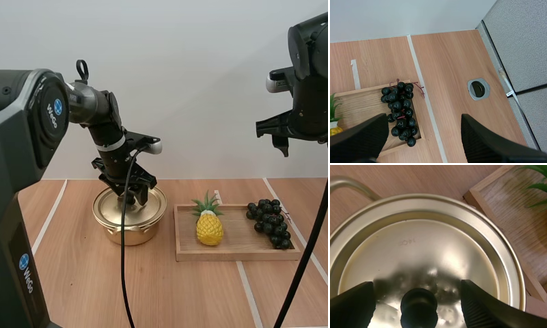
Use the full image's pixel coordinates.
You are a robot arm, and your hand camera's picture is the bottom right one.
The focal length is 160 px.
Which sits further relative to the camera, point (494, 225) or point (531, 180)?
point (531, 180)

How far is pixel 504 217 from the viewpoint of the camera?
199 millimetres

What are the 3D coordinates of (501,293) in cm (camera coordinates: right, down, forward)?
(5.3, 4.1, 13.6)

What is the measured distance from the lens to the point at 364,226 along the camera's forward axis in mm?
120

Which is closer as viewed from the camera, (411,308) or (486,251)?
(411,308)

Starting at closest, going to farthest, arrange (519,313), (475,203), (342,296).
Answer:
(519,313) < (342,296) < (475,203)

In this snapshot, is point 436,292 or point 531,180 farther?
point 531,180

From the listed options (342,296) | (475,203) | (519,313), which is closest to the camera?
(519,313)

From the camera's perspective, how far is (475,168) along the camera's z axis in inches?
8.03

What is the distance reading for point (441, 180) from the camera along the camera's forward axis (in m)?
0.201

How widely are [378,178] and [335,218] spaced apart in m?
0.070

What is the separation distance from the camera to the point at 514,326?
2.14 inches

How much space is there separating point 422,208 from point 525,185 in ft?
0.492

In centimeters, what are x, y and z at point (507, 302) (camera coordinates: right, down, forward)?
(5.8, 4.8, 13.4)

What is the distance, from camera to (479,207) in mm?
185

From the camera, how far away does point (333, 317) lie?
74 mm

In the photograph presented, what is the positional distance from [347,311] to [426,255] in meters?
0.064

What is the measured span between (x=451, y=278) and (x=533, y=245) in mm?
137

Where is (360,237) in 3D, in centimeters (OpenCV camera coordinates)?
(-6.0, -0.7, 12.2)

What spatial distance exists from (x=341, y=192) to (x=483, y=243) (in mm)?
174

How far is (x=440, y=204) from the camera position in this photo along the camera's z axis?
0.406 ft

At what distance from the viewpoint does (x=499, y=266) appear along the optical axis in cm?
13.4

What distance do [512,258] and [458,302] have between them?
57mm
